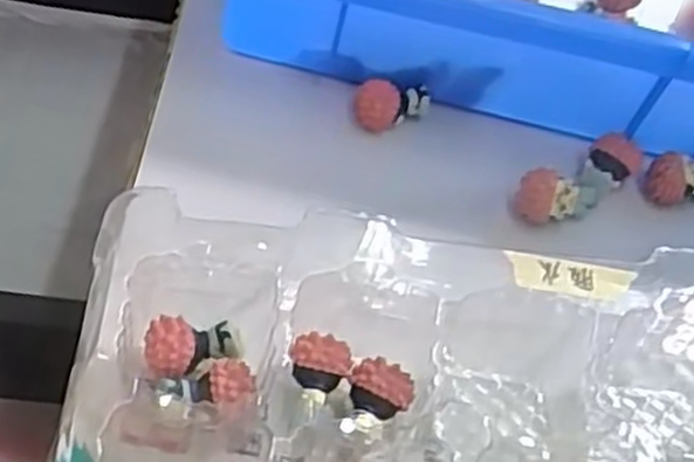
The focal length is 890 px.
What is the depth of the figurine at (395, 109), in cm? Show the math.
Edges: (351, 103), (429, 103)
Real size ≈ 3.2 cm
Size in the image = 429 − 351 = 78 px
Depth = focal length × real size / size in the image = 890 × 3.2 / 78 = 36.5 cm
